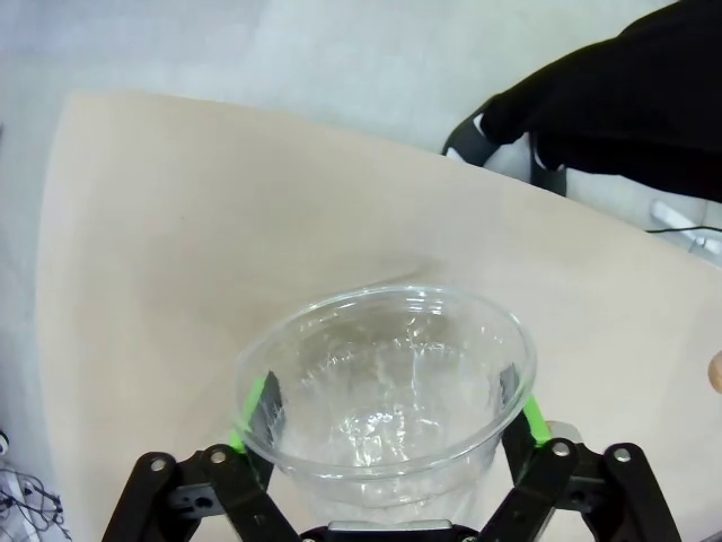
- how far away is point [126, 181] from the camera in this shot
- 136mm
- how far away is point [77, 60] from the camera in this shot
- 816mm
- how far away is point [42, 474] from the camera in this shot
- 1055mm
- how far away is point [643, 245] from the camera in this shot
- 169mm
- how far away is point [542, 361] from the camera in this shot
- 174mm
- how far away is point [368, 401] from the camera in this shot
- 142mm
